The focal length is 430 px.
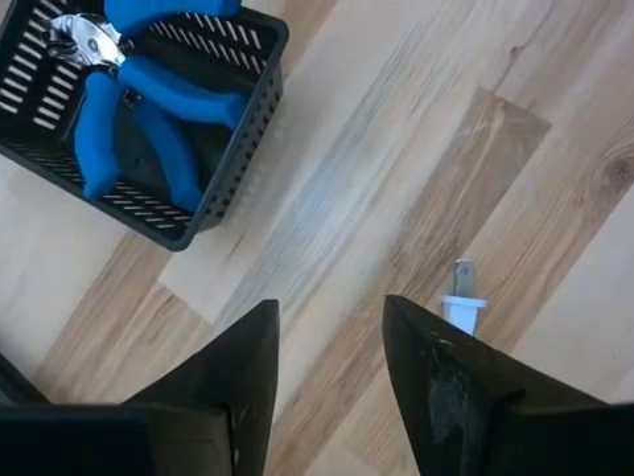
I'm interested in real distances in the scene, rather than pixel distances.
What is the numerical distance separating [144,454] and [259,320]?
55mm

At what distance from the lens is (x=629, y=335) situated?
19.8cm

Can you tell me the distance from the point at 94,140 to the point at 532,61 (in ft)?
0.715

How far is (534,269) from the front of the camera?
0.209 metres

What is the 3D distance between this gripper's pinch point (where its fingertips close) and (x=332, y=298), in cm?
11.9

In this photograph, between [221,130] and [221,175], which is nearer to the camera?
[221,175]

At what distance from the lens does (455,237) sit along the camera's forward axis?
218 millimetres

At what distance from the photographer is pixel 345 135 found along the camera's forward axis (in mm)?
234

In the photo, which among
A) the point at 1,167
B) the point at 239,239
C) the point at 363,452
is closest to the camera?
the point at 363,452

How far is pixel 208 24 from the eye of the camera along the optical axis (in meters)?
0.211

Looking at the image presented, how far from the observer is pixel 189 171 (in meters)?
0.233

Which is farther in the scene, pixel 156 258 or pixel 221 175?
pixel 156 258

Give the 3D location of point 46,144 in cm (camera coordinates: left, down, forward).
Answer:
(16.8, -5.8, 25.6)

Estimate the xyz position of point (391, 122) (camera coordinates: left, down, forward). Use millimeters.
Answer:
(-39, -61, 229)

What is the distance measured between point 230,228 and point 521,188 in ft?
0.503

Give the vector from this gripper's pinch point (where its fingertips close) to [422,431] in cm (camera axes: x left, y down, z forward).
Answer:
(-1.5, 1.7, -2.7)

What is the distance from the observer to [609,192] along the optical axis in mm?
205

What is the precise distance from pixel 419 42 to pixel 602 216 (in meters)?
0.125

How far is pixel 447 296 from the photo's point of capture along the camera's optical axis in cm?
20.1

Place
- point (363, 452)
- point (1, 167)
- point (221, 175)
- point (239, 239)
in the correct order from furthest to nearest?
point (1, 167) > point (239, 239) > point (363, 452) > point (221, 175)

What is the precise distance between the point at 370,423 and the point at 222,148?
17.0 centimetres

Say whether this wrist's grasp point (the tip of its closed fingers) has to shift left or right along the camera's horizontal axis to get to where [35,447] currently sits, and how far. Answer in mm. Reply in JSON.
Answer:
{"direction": "left", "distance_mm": 28}

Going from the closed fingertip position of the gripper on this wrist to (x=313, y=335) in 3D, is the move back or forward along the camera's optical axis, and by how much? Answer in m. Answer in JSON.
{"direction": "forward", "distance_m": 0.118}

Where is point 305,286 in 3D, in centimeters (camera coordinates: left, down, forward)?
(0.6, 2.6, 23.1)

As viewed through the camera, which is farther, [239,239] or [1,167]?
[1,167]

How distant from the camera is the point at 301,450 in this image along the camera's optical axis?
8.81 inches

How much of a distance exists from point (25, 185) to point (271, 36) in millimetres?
201
